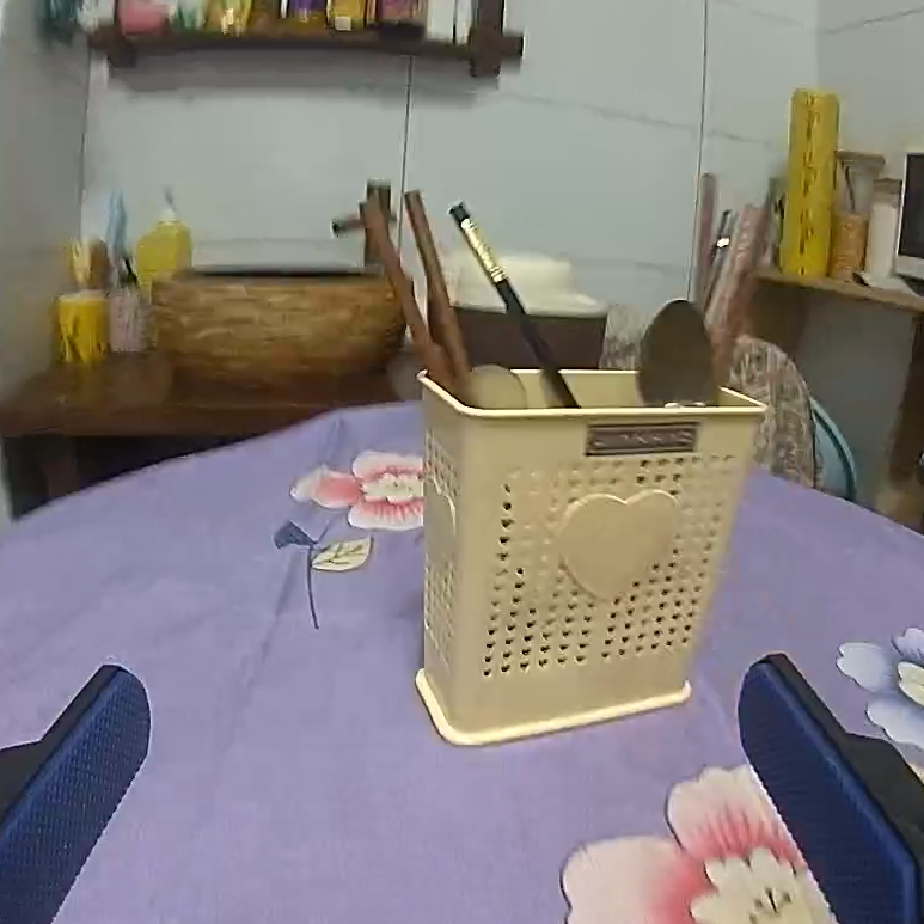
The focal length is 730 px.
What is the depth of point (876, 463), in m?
1.237
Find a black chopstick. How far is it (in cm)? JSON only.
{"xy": [514, 301], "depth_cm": 32.9}
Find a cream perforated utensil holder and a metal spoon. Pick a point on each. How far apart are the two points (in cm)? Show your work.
Cream perforated utensil holder: at (581, 551), depth ~ 29.2 cm
Metal spoon: at (677, 350), depth ~ 31.8 cm
Offset in the image plane ~ 9.9 cm
Depth offset = 31.8 - 29.2 = 2.6 cm
Straight-line distance = sqrt(offset in the image plane**2 + depth offset**2) = sqrt(9.9**2 + 2.6**2) = 10.2 cm
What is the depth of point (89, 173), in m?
1.158
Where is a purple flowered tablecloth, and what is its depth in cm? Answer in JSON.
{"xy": [324, 850], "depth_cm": 24.6}
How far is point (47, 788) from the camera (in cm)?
7.6
